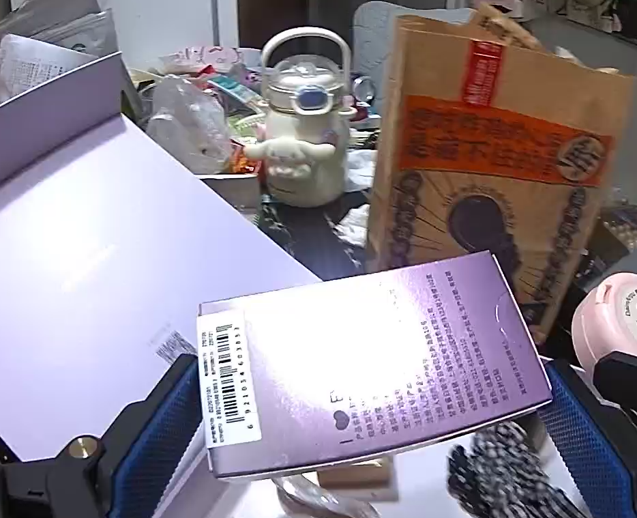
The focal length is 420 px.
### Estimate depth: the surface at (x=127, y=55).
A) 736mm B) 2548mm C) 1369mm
A) 736mm

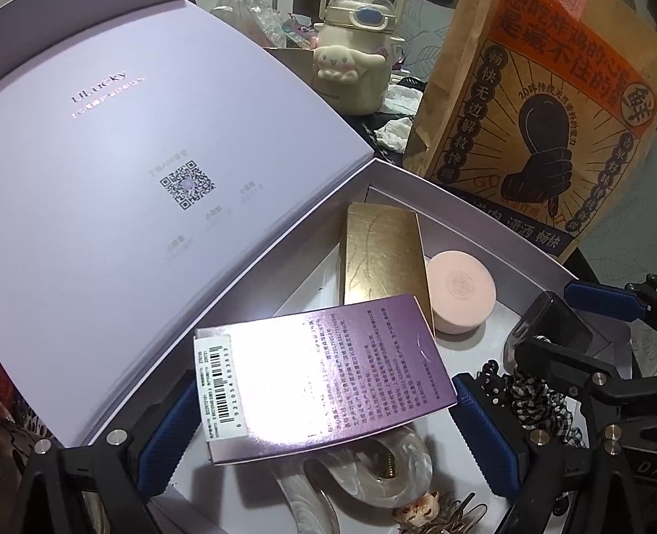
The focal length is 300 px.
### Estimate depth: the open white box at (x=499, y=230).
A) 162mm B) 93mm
A) 162mm

